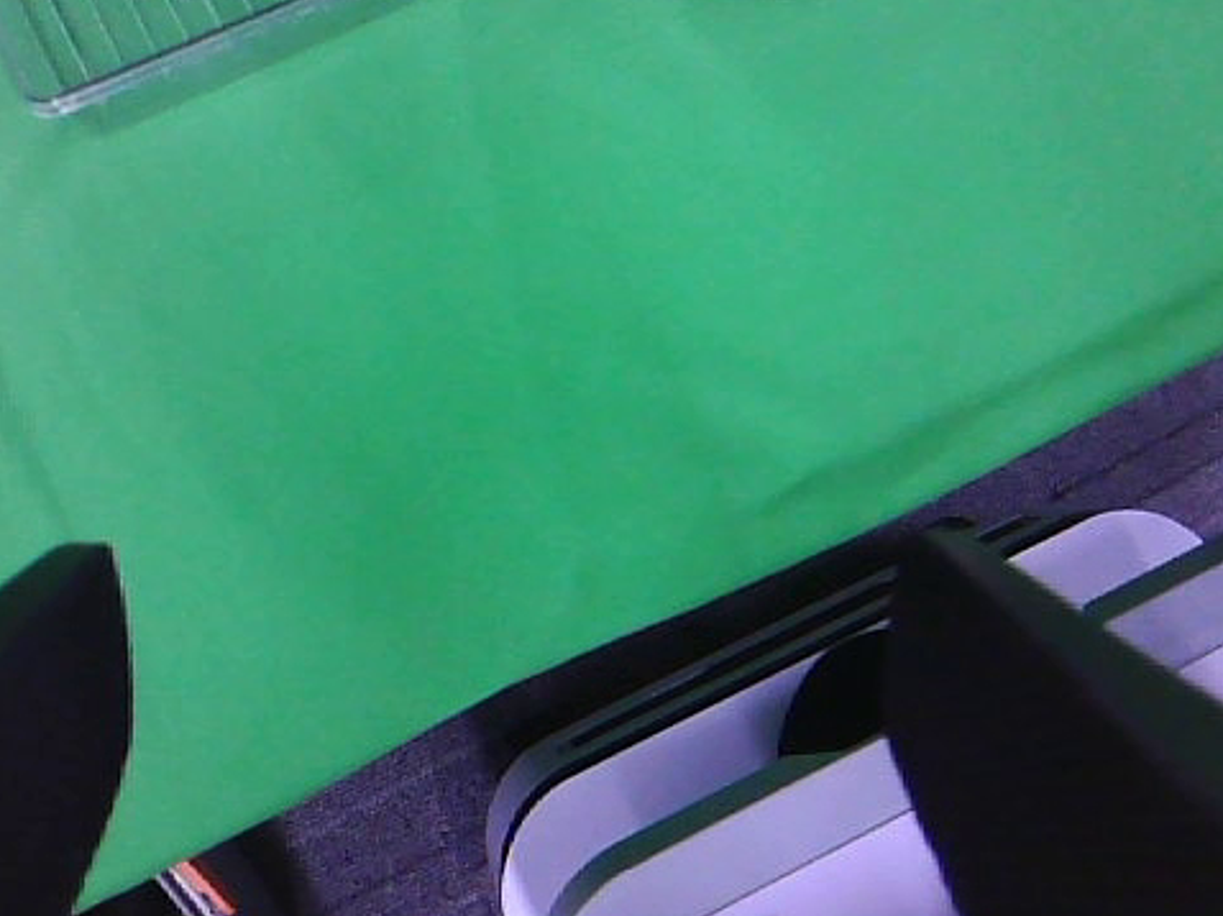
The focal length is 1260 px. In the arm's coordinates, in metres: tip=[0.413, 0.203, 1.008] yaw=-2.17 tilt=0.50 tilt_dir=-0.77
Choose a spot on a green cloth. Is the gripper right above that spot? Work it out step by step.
Green cloth: pixel (569, 298)
Where the gripper would land: (403, 506)
Gap right in the image ≈ 0.052 m
Gap up in the image ≈ 0.066 m
Image right, in the arm's axes = (cos(yaw), sin(yaw)) = (cos(-2.17), sin(-2.17)) = (-0.564, -0.826)
Image up, in the arm's axes = (-sin(yaw), cos(yaw)) = (0.826, -0.564)
Move = gap right × image right + gap up × image up = 0.052 × (-0.564, -0.826) + 0.066 × (0.826, -0.564) = (0.025, -0.080) m
Target = tip + move = (0.413, 0.203) + (0.025, -0.080) = (0.438, 0.123) m
Distance to move = √(0.025² + (-0.080)²) = 0.084 m
Lined up (within 0.02 m)? 0.084 ≥ 0.02, so no
